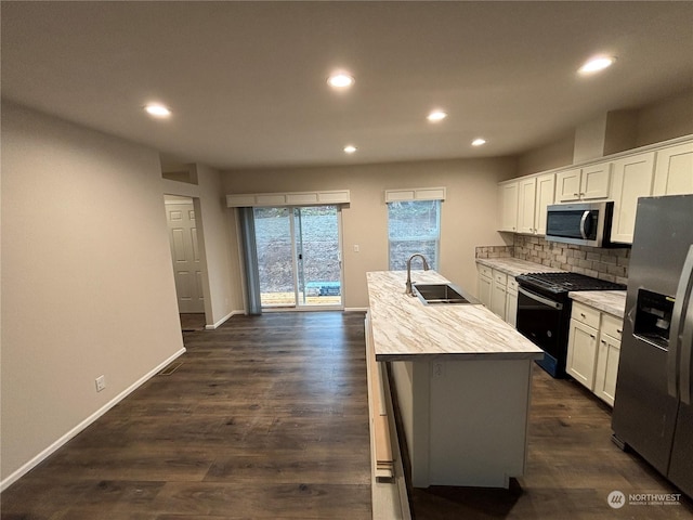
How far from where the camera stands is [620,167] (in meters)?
2.36

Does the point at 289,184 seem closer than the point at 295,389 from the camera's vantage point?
No

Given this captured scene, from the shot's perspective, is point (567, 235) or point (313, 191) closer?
point (567, 235)

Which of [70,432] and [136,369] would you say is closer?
[70,432]

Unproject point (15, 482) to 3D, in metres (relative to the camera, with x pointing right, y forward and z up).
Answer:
(-2.16, 1.83, -1.45)

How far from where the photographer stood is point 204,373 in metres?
3.14

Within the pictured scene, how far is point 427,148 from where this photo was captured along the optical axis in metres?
3.73

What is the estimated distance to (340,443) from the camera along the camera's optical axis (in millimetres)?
2068

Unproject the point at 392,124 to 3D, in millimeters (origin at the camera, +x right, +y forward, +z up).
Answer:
(437, 2666, 1291)

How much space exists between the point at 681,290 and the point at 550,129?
228 centimetres

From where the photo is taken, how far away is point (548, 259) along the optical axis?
3787 mm

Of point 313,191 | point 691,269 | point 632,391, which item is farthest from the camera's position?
point 313,191

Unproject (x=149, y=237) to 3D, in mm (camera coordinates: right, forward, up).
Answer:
(-2215, 3164, 250)

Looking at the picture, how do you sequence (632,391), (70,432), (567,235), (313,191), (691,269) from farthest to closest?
1. (313,191)
2. (567,235)
3. (70,432)
4. (632,391)
5. (691,269)

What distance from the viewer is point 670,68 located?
1.79m

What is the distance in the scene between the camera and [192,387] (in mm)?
2879

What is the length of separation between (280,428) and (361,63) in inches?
103

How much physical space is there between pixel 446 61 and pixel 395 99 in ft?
1.79

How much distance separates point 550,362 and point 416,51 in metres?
3.01

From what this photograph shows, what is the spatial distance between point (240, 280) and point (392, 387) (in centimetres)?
357

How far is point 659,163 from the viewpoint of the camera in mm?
2049

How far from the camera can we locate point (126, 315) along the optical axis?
2.79 metres

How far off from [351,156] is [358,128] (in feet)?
4.14
